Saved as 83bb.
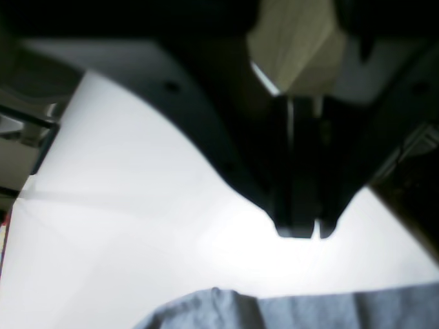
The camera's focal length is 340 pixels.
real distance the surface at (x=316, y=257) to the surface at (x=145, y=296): 22.6 cm
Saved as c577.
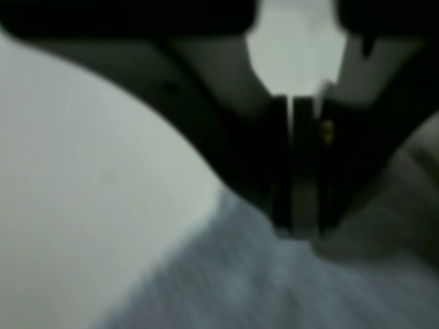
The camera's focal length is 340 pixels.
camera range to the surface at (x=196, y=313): 16.7 cm
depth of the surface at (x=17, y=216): 15.8 cm
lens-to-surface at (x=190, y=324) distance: 16.8 cm
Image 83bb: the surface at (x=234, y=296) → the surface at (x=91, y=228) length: 38.5 cm
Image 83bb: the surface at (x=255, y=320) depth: 22.5 cm
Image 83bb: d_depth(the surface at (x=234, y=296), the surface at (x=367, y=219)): 5.0 cm
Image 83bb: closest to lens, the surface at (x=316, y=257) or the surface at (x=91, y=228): the surface at (x=316, y=257)
